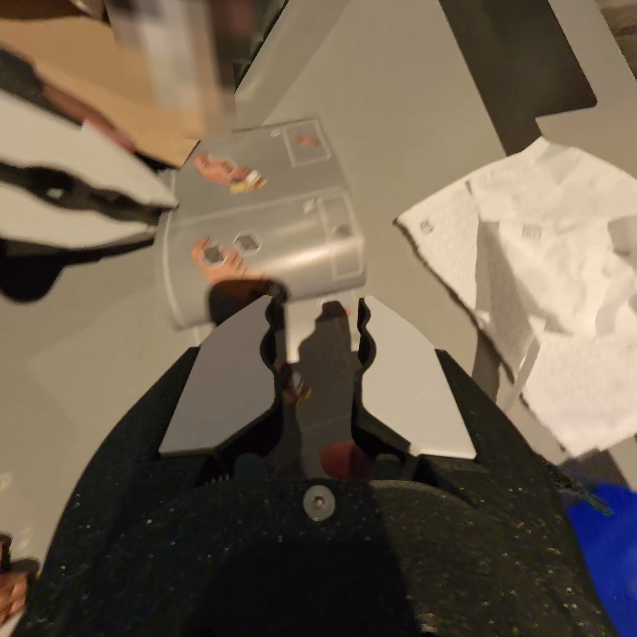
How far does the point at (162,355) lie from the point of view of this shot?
~0.183 m
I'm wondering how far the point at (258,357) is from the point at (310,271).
~0.090 m
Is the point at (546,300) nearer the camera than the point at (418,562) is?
no
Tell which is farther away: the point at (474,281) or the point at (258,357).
the point at (474,281)
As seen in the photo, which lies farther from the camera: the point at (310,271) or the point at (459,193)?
the point at (459,193)
